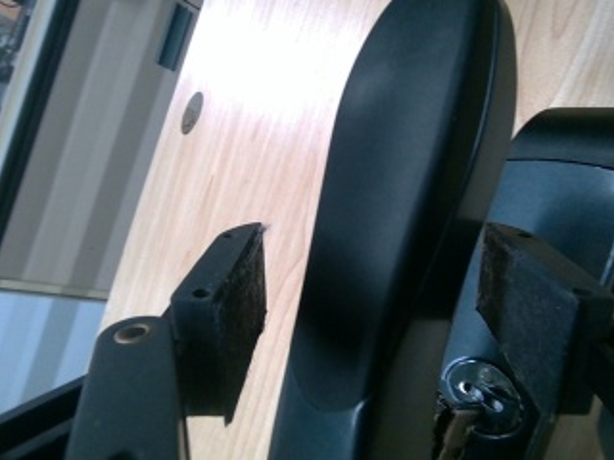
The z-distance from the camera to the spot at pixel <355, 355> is 8.2 centimetres.
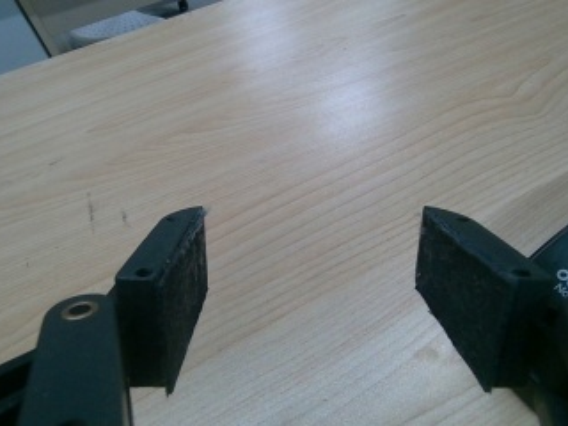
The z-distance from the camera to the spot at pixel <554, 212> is 21.7 centimetres.
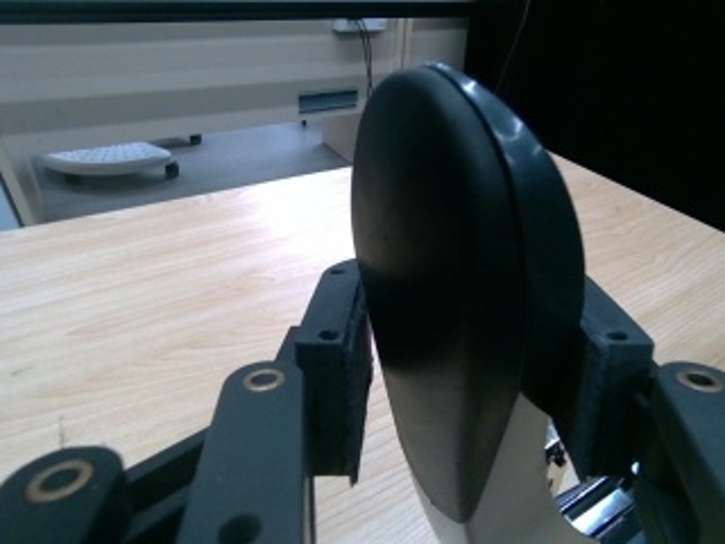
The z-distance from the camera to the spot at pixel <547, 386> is 7.6 centimetres.
